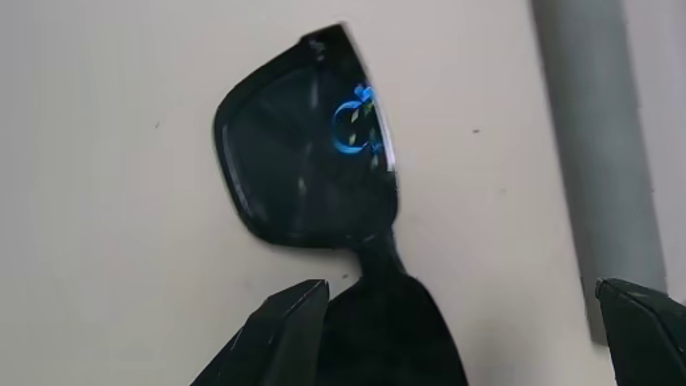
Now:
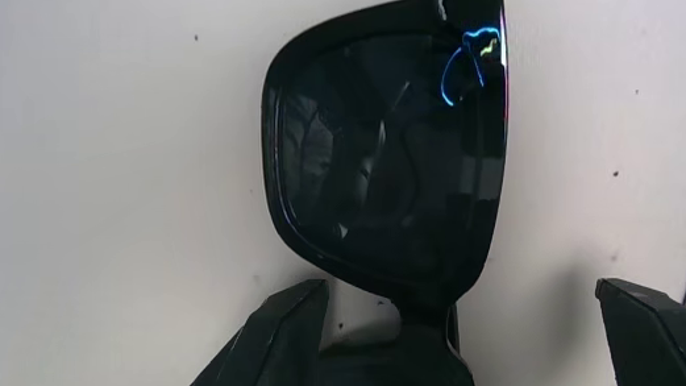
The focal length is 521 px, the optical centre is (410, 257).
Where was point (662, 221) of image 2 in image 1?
[522, 156]
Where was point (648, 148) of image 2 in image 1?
[489, 109]
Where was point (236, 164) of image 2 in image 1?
[220, 188]
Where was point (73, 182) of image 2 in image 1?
[110, 230]
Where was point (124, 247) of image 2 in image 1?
[155, 270]
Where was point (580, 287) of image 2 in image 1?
[487, 218]
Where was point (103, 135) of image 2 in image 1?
[125, 191]
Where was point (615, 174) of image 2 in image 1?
[476, 132]
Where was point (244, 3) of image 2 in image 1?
[200, 82]
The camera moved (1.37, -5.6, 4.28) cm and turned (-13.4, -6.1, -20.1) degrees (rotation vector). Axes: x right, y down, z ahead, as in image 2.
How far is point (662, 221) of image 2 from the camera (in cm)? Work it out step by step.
Same point in image 1: (522, 156)
Lens distortion: small
Without the rotation = (522, 156) rotated by (13.4, 6.1, 20.1) degrees = (644, 79)
Parallax in y = 79 - 221 = -142 px
Pixels from centre = 79 - 257 = -178 px
Depth = (focal length * move down - pixels from centre * move ahead) / parallax = (521 * (-5.6) - (-178) * 4.28) / (-142) = (-2917.6 - (-761.84)) / (-142) = -2155.76 / (-142) = 15.2 cm
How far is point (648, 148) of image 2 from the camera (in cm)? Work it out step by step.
Same point in image 1: (489, 109)
Lens distortion: small
Without the rotation = (489, 109) rotated by (13.4, 6.1, 20.1) degrees = (632, 14)
Parallax in y = 14 - 148 = -134 px
Pixels from centre = 14 - 257 = -243 px
Depth = (focal length * move down - pixels from centre * move ahead) / parallax = (521 * (-5.6) - (-243) * 4.28) / (-134) = (-2917.6 - (-1040.04)) / (-134) = -1877.56 / (-134) = 14.0 cm
